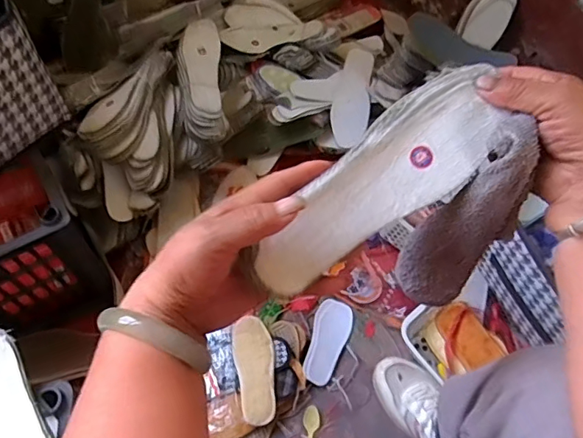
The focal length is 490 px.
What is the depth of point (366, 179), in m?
0.331
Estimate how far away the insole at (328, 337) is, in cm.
83.4
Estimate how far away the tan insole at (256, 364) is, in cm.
76.9
